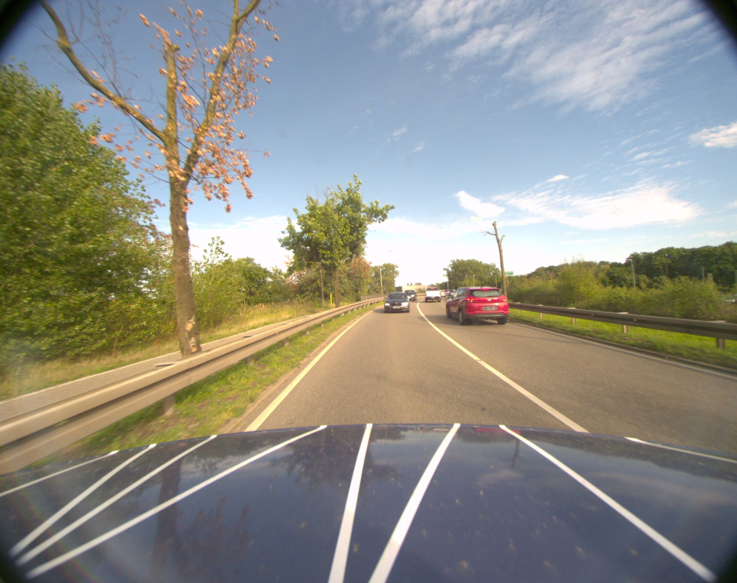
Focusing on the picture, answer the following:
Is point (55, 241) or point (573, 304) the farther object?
point (573, 304)

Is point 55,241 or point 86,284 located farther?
point 86,284

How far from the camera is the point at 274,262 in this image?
36385 millimetres

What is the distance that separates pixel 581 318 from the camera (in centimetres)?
837

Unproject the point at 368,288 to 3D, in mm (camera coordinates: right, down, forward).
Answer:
(-147, -850, 38983)

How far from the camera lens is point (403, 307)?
18624mm

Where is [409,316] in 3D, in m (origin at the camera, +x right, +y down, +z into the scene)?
(2.40, 1.38, 15.94)

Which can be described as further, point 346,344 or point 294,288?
point 294,288

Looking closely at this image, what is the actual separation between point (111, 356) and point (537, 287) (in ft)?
71.6

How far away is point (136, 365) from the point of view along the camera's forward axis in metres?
6.73

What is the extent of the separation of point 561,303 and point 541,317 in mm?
5272

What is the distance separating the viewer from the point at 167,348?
9.13 metres

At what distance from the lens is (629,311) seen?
10982mm

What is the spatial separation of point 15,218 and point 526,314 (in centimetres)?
1696

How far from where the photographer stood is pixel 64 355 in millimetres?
6492

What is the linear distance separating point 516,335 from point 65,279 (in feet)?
43.5

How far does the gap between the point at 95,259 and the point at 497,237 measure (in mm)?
17784

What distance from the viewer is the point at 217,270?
14.4 meters

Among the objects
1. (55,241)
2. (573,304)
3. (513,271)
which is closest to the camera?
(55,241)

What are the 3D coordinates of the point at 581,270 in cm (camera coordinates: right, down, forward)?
(1134, -129, 1391)

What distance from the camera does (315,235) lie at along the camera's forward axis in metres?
14.3

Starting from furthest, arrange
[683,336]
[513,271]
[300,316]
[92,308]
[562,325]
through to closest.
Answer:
[513,271] → [300,316] → [562,325] → [92,308] → [683,336]

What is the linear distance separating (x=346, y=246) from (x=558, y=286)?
43.7ft
